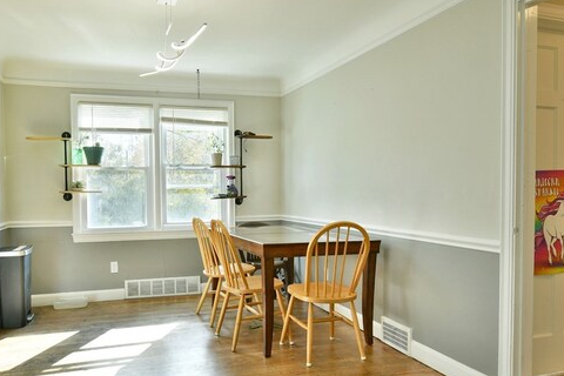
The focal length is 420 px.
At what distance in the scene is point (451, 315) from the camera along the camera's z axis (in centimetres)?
259

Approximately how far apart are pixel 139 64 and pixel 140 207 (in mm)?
1463

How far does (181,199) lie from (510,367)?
3.40 m

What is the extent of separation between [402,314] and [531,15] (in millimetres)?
1941

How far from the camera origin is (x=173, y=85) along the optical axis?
15.0 ft

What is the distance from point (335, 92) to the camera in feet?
12.8

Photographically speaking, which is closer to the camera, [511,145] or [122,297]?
[511,145]

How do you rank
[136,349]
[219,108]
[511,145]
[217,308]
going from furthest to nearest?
[219,108], [217,308], [136,349], [511,145]

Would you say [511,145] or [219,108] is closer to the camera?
[511,145]

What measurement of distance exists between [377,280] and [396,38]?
1.78 metres

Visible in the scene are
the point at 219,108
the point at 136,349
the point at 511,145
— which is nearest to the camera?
the point at 511,145

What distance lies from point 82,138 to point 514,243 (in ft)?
12.5

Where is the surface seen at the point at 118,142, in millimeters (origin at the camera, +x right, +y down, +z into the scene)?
(-1727, -474, 4359)

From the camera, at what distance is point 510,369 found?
87.5 inches

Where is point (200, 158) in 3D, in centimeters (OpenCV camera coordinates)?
(-92, -33, 468)

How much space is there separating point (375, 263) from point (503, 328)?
3.36 feet

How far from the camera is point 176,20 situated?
10.4ft

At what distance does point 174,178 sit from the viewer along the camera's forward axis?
457 centimetres

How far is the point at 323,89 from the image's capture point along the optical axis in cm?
410

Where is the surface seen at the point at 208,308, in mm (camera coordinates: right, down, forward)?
(-724, 1184, 4057)

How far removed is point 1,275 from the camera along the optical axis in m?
3.35

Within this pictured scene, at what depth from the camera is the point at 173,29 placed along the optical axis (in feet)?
11.0
